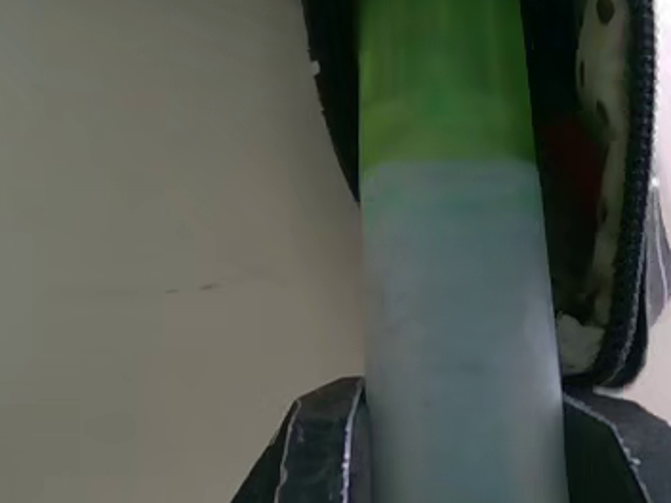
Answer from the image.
[request] dist pixel (386, 18) to the highlighter @ (458, 439) (cm)?
[reply] 5.8cm
[request] dist pixel (460, 225) to pixel (502, 181) (cm)?
[reply] 0.8cm
[request] dist pixel (315, 31) to pixel (618, 189) (cm)?
[reply] 4.7cm
[request] dist pixel (546, 301) to pixel (599, 220) (cm)?
[reply] 1.3cm
[request] how far away is the highlighter @ (458, 439) from the camera in this shot
Use cm.
[reply] 8.1cm
[request] So how far away from us is pixel (315, 31) in this picture (cm)?
[reply] 10.8cm
[request] How far does pixel (599, 220) lie from the point of view of this shot (cm)?
[reply] 9.3cm
[request] How far does pixel (502, 181) lie from the point of view of this shot (cm)?
[reply] 9.4cm
